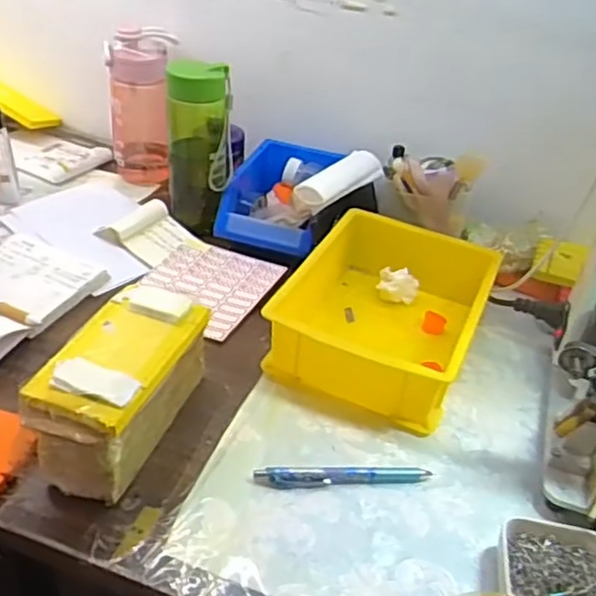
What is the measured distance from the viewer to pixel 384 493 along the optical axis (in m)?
0.53

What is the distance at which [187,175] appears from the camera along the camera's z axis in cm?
80.3

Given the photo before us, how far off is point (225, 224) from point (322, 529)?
401 mm

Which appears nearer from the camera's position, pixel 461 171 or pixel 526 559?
pixel 526 559

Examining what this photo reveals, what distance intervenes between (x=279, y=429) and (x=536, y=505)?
21.7 cm

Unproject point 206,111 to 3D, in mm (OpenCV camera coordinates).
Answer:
(-110, -223, 823)

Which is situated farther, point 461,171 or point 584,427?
point 461,171

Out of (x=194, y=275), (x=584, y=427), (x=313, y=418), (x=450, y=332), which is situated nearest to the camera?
(x=584, y=427)

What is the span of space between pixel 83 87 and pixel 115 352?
1.986ft

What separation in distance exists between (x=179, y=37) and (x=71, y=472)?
60.7 cm

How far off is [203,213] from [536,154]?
38.3cm

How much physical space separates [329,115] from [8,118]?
45.1 cm

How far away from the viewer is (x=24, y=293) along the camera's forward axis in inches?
27.16

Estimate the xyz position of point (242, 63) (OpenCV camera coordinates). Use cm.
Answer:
(-7.1, -30.0, 87.9)

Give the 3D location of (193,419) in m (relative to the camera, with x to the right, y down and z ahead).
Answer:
(-0.090, 0.106, 0.582)

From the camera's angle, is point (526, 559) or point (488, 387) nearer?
point (526, 559)

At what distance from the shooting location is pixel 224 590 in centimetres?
45.1

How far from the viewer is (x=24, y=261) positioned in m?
0.74

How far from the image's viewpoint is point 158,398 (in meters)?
0.53

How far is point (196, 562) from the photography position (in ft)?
1.53

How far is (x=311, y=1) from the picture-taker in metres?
0.82

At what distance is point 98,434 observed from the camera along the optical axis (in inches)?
18.09

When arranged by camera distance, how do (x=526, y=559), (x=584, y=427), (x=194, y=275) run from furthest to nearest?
(x=194, y=275) → (x=584, y=427) → (x=526, y=559)
